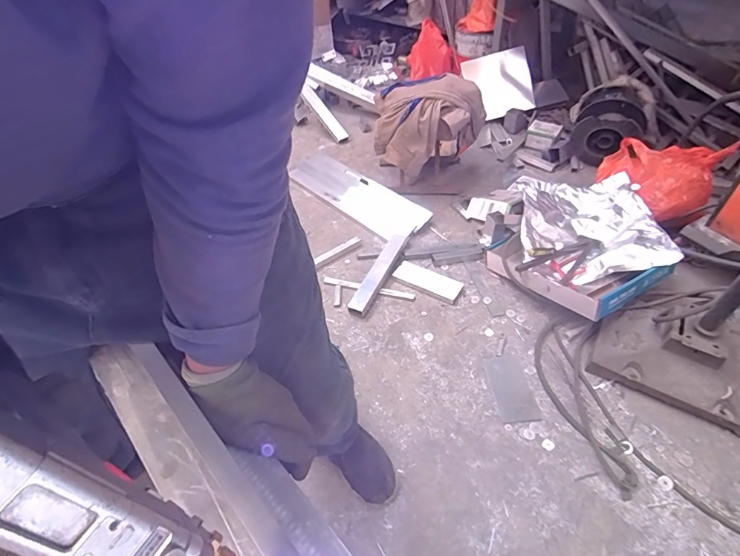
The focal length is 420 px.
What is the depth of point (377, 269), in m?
1.328
